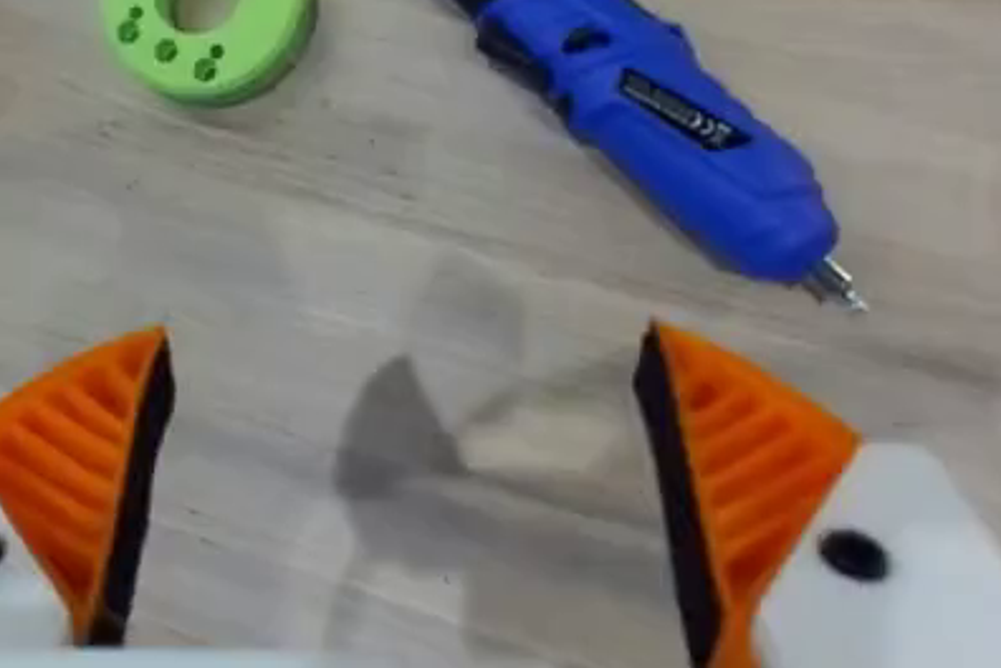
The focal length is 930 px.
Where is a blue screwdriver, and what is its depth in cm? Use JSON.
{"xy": [582, 44], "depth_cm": 34.0}
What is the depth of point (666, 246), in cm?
36.6
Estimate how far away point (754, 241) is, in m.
0.321
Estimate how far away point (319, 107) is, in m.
0.393
